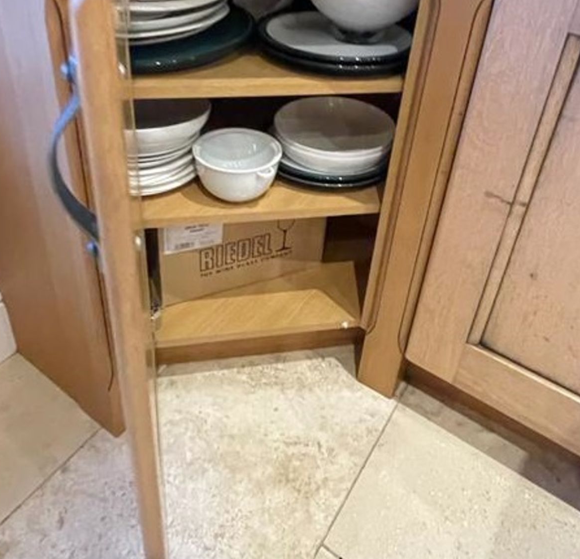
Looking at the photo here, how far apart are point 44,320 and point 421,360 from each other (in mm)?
674

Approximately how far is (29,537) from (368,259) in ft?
2.61

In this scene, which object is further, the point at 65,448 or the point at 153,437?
the point at 65,448

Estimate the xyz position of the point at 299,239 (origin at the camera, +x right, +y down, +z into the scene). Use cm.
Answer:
(2, -9, 121)

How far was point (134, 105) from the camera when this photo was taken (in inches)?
36.3

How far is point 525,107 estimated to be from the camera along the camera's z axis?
0.73 m

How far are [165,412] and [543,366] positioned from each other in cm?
68

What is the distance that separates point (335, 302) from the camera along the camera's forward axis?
1198 mm

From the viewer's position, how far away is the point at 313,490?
1054 millimetres

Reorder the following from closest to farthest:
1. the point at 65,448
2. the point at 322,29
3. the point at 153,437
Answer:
the point at 153,437 → the point at 322,29 → the point at 65,448

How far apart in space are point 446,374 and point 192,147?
1.92 feet

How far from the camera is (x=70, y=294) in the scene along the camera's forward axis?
924 mm

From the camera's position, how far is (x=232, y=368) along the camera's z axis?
1243mm

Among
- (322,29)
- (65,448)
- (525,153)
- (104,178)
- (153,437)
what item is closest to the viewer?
(104,178)

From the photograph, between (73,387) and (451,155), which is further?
(73,387)

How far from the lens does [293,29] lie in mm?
925

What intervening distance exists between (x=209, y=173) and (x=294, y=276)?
396 millimetres

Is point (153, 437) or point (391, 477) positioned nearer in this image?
point (153, 437)

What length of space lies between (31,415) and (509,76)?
1004 mm

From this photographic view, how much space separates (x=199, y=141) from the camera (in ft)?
3.21

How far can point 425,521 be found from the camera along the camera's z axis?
1.03 metres

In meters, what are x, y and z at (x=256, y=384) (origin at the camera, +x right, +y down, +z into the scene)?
(-0.07, 0.21, 1.21)

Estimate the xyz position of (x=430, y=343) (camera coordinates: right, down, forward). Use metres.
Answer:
(0.24, 0.11, 1.04)
